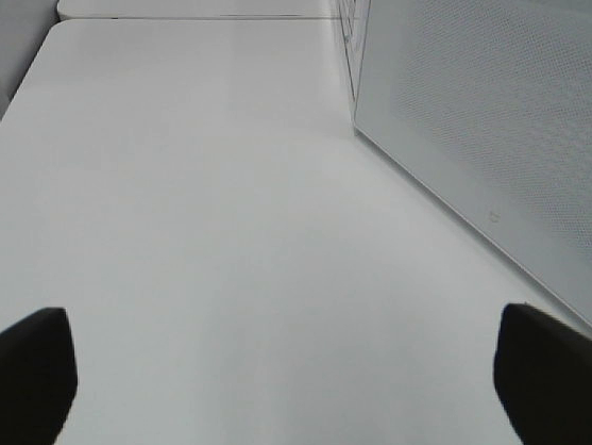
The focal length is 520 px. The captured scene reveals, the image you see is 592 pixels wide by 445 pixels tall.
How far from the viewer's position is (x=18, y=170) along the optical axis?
48.7cm

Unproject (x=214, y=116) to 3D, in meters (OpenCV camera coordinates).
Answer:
(-0.086, -0.111, 0.545)

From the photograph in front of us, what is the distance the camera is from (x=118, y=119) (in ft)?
1.77

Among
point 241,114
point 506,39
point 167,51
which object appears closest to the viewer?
point 506,39

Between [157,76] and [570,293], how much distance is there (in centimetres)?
46.3

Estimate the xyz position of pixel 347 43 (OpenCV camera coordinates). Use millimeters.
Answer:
(58, -206, 599)

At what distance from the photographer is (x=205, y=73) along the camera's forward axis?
59.5 cm

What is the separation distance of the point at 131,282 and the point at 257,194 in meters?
0.14

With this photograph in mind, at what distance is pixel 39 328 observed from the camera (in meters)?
0.10

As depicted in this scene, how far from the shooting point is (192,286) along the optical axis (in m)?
0.40

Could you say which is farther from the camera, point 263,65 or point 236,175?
point 263,65

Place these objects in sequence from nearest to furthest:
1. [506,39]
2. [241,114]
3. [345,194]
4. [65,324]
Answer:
1. [65,324]
2. [506,39]
3. [345,194]
4. [241,114]

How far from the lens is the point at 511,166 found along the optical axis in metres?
0.38

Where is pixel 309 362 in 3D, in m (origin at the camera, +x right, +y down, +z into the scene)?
(0.009, 0.096, 0.365)

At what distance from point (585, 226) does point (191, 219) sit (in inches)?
11.64

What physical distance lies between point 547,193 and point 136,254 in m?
0.31

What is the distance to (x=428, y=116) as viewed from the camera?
429mm

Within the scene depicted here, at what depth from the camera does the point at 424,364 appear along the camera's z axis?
367 millimetres

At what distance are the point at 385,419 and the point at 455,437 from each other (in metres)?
0.04

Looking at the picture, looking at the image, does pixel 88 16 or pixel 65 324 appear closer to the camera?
pixel 65 324

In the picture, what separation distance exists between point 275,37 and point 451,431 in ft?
1.61

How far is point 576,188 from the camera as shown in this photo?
34.1cm

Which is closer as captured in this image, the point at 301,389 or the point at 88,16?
the point at 301,389
